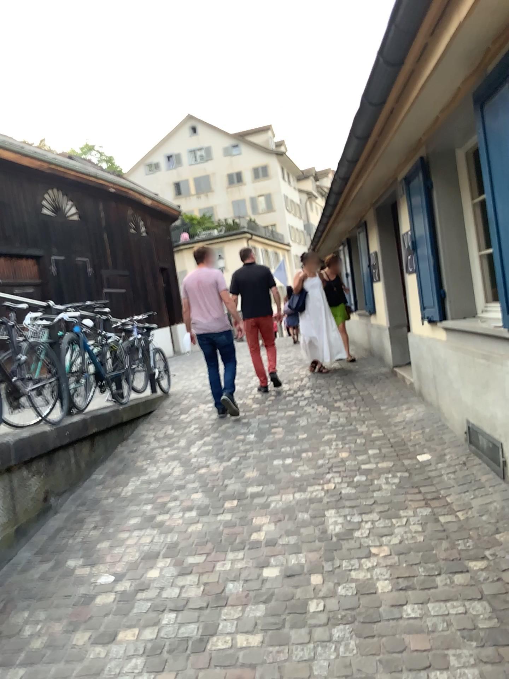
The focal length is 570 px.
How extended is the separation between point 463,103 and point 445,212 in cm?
96

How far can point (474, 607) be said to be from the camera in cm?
234

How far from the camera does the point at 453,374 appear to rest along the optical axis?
4.03 m

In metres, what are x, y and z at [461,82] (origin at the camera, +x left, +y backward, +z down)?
(-1.09, -3.00, -1.35)

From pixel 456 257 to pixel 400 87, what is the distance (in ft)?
4.63

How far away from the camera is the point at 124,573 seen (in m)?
3.03

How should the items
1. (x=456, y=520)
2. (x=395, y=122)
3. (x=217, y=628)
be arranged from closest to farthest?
1. (x=217, y=628)
2. (x=456, y=520)
3. (x=395, y=122)

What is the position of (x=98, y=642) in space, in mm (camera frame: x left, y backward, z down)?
(683, -2457, 1320)

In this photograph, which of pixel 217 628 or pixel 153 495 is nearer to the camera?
pixel 217 628

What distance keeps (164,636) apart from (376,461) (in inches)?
84.4

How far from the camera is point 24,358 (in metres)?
3.93

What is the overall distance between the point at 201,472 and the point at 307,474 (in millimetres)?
890

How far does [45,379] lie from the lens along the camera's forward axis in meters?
4.29

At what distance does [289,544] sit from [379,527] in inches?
20.0

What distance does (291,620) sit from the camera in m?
2.43

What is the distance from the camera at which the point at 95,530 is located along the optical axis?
3646 millimetres

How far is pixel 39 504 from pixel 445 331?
3.12 metres

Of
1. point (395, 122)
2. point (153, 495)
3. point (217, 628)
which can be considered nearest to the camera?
point (217, 628)

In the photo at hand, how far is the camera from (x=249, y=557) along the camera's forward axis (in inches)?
119

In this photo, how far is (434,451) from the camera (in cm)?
411

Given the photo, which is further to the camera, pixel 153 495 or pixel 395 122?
pixel 153 495

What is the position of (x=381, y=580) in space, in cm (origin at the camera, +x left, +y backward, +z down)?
(-58, -262, 112)

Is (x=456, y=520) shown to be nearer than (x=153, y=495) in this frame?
Yes
